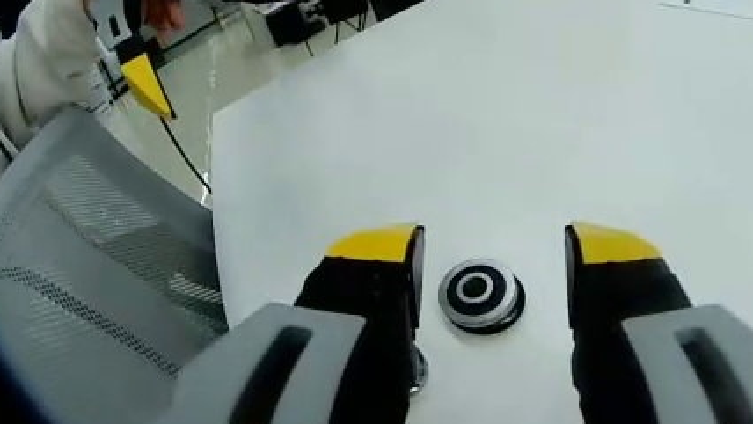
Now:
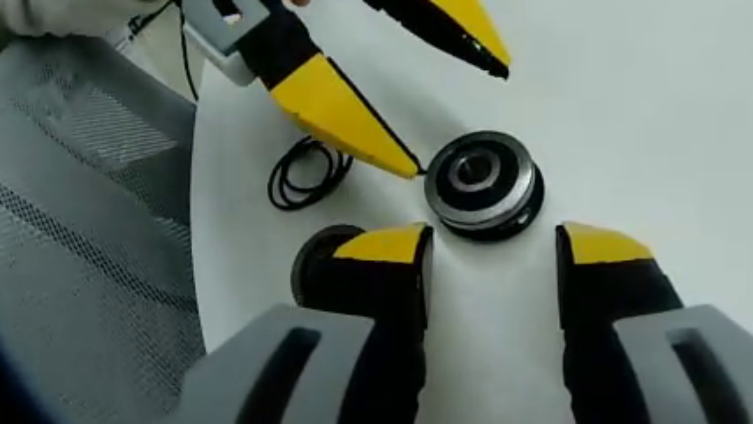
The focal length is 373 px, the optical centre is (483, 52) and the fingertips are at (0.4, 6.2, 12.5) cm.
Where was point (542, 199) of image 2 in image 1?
[524, 304]
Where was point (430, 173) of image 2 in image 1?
[442, 287]
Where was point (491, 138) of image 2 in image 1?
[486, 264]
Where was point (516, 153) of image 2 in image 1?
[504, 276]
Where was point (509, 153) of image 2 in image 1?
[499, 276]
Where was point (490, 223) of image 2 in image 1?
[488, 323]
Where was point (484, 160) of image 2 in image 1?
[481, 281]
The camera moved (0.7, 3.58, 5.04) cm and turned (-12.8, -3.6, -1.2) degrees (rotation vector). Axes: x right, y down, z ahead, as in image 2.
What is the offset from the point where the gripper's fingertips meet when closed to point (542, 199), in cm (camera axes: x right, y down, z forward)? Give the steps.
Same point in image 1: (524, 304)
Lens distortion: too large to triangulate
Depth by eye: about 13.1 cm
Right of the camera: about 2.2 cm
Down from the camera: about 5.5 cm
From the fingertips = (right, down, depth) - fingertips = (2.2, 5.5, 13.1) - (0.4, 6.2, 12.5) = (1.8, -0.7, 0.6) cm
Would closing now pinch that exact spot? maybe
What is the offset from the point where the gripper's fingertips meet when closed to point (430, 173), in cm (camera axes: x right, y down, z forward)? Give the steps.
Same point in image 1: (442, 287)
Lens distortion: too large to triangulate
Depth by eye: about 13.5 cm
Right of the camera: about -2.0 cm
Down from the camera: about 4.6 cm
From the fingertips = (right, down, depth) - fingertips = (-2.0, 4.6, 13.5) - (0.4, 6.2, 12.5) = (-2.4, -1.6, 1.0) cm
Would closing now pinch that exact spot? maybe
